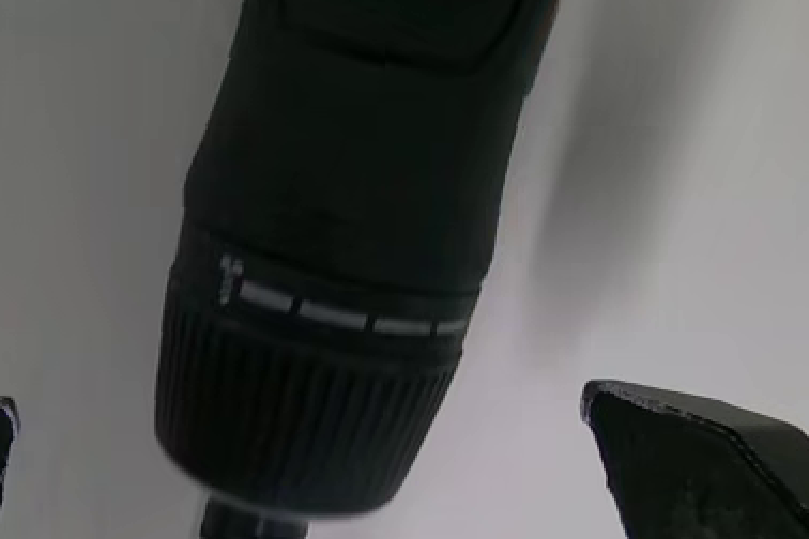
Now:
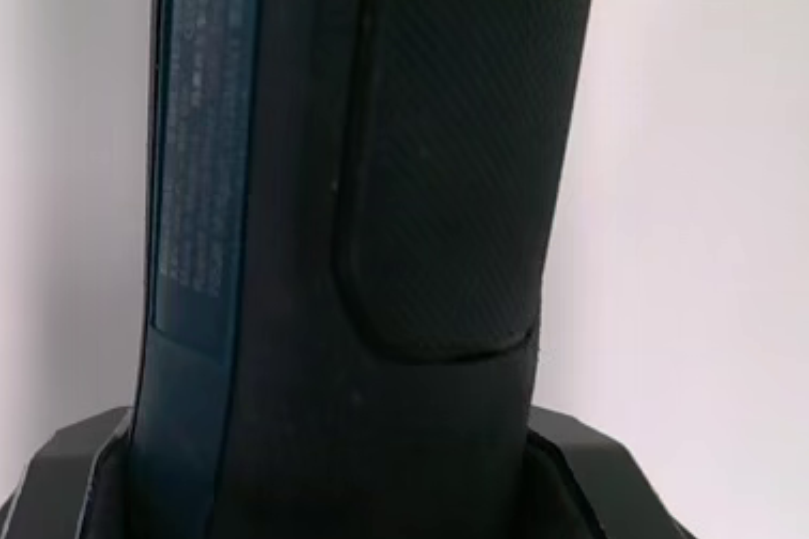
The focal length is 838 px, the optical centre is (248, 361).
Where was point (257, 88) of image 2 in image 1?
moved
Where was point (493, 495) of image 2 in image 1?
on the gripper
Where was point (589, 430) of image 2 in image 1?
on the gripper
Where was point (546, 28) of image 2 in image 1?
on the gripper
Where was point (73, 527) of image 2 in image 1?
on the gripper
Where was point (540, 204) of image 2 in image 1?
on the gripper
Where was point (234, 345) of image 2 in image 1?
moved
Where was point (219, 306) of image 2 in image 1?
moved
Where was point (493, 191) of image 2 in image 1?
on the gripper
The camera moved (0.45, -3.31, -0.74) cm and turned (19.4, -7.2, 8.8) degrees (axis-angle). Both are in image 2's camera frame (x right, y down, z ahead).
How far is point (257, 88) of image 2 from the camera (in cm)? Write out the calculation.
In image 1: it moved, so can't triangulate
Estimated depth ≈ 6.2 cm
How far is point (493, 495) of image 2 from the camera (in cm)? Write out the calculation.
In image 1: it moves with the camera, so can't triangulate
Estimated depth ≈ 7.3 cm
